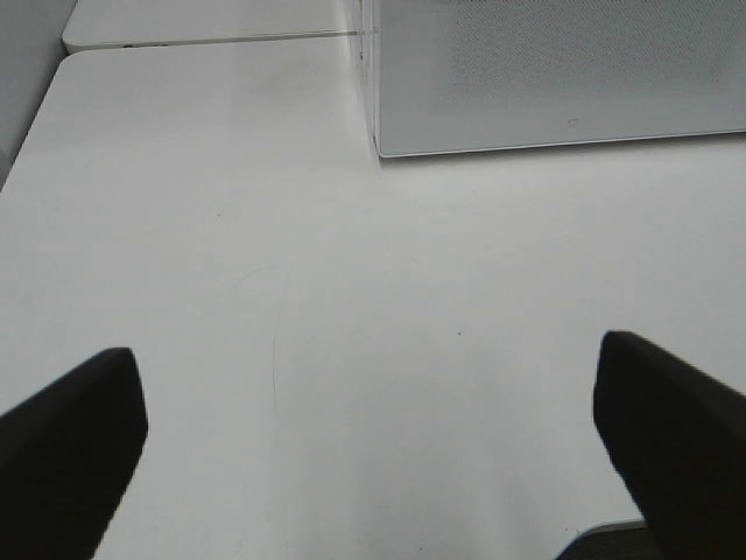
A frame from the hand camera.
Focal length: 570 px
I need to move sideways to line up with the microwave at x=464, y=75, and the move is 0.079 metres right.
Counting only the direction the gripper points, the microwave is ahead of the jaw tips by 0.372 metres.
According to the wrist camera, the microwave sits relative to the claw's center line at 0.043 metres up.
